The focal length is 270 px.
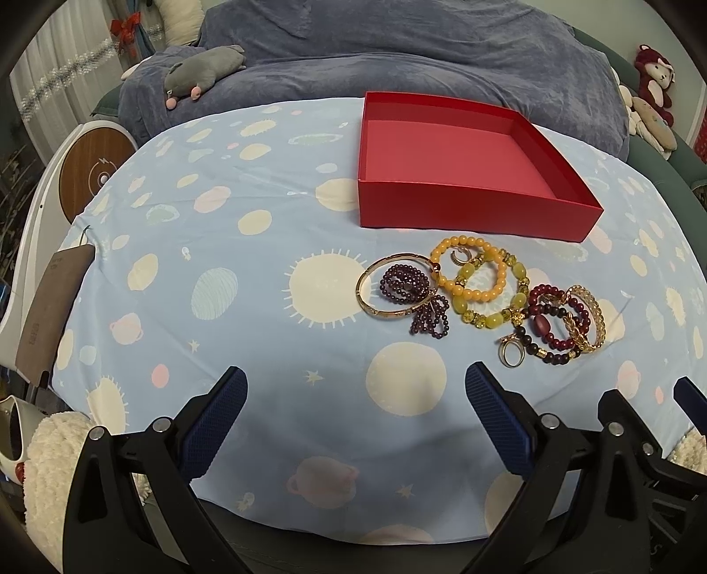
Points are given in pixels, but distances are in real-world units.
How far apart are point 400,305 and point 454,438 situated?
99 mm

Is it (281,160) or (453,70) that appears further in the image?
(453,70)

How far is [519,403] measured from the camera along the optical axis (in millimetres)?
75

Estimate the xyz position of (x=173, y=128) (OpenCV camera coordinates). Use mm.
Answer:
(-428, -377, 457)

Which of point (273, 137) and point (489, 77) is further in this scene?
point (489, 77)

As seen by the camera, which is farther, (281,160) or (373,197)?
(281,160)

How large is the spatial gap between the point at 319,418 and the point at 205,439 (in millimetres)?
89

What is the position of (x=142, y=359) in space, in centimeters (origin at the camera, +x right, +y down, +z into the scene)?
(-17.6, 6.0, 17.0)

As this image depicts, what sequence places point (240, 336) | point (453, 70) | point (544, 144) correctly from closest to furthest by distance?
1. point (240, 336)
2. point (544, 144)
3. point (453, 70)

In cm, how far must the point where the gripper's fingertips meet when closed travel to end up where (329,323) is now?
5.7

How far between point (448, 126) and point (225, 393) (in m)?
0.430

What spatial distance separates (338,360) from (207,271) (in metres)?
0.140

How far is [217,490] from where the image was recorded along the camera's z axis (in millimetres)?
119

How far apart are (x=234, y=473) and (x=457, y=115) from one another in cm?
48.6

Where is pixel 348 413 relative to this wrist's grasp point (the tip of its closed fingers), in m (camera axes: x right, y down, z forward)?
(-0.003, 0.041, 0.021)

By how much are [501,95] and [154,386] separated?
112.3 centimetres

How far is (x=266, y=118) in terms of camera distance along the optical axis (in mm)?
394

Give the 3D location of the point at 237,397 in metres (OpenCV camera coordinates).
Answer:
(-0.050, 0.047, 0.101)

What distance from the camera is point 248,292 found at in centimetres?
20.0

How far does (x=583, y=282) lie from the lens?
190 millimetres

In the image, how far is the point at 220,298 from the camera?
199 millimetres

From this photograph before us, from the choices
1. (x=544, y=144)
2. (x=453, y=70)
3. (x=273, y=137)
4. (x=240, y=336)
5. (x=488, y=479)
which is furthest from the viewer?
(x=453, y=70)

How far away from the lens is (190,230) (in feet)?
0.800

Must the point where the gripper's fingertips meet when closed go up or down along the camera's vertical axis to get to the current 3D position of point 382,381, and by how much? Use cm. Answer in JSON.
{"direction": "down", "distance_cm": 2.4}

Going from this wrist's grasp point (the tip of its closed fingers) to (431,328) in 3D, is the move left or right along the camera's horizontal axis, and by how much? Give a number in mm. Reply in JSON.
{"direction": "right", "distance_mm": 51}

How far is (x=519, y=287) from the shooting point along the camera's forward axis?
0.190m

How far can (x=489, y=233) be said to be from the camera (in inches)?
8.87
